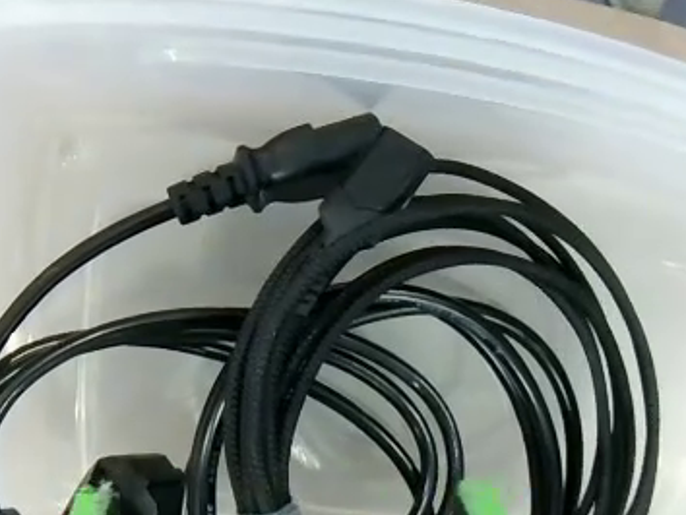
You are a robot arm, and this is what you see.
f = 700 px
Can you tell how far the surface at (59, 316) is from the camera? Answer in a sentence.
I'd say 222 millimeters.
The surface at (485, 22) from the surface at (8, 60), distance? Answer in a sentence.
They're about 105 millimeters apart.
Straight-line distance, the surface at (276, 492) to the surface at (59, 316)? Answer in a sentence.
My estimate is 104 millimeters.
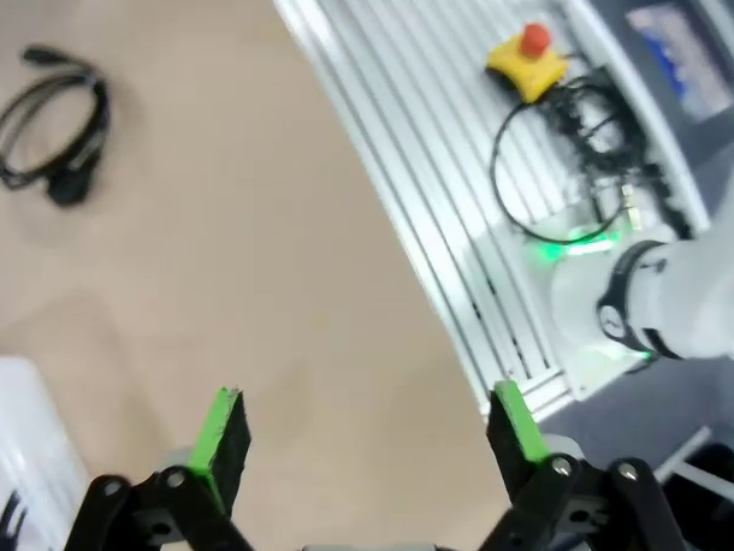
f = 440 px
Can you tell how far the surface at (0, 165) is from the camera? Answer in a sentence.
I'd say 298 millimeters.
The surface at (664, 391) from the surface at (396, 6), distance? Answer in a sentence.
They're about 1550 millimeters apart.
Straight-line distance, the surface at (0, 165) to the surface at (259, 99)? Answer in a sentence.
My estimate is 264 millimeters.
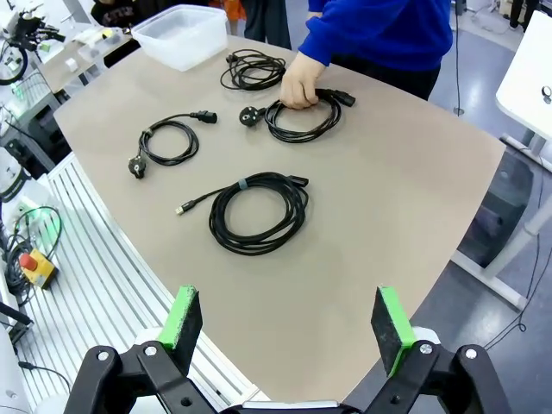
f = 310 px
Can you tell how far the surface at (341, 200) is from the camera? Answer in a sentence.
I'd say 476 millimeters.
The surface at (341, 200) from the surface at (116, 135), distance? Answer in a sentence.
They're about 567 millimeters apart.
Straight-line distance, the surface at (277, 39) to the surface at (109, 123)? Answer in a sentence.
My estimate is 1557 millimeters.
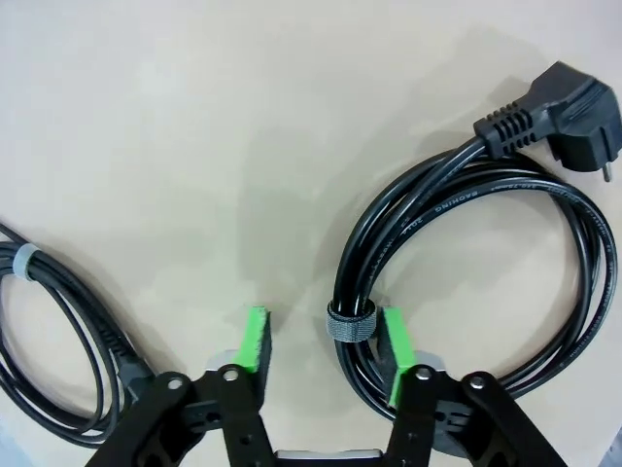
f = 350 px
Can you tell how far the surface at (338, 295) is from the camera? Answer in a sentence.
I'd say 136 millimeters.
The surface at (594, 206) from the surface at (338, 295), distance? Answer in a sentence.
They're about 120 millimeters apart.
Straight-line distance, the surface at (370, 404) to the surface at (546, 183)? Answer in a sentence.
My estimate is 128 millimeters.
